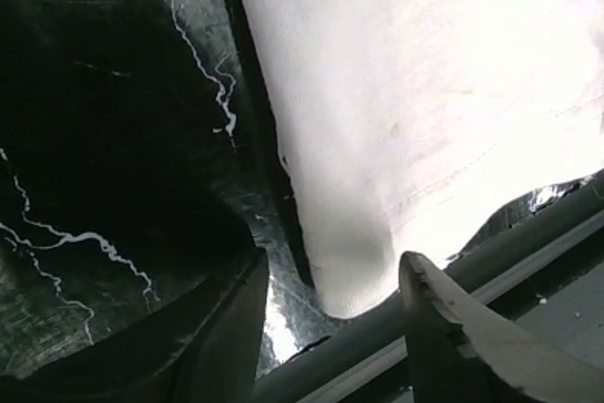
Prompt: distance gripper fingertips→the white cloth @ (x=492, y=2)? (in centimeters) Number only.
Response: 7.7

